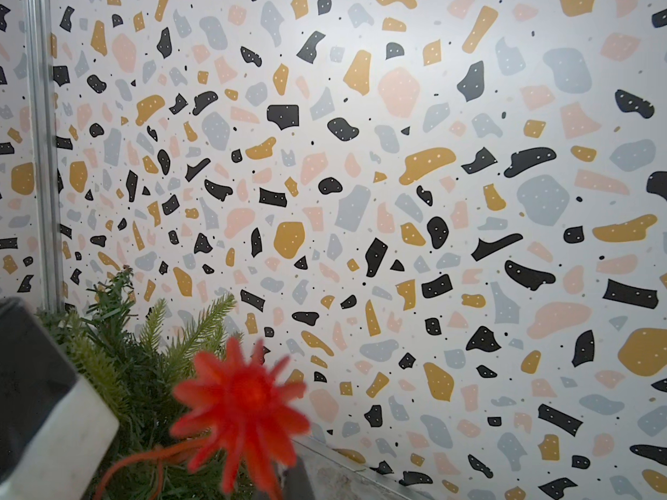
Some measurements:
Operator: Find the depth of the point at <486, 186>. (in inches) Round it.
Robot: around 21 in
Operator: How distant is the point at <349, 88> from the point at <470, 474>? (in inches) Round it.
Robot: around 23 in
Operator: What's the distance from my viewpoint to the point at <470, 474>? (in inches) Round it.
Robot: around 24 in
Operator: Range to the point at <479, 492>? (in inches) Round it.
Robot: around 24 in
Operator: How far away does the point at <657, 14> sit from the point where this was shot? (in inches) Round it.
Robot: around 18 in
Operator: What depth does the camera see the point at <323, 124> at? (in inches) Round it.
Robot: around 23 in
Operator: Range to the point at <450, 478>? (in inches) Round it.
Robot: around 24 in
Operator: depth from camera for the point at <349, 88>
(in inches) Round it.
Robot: around 22 in
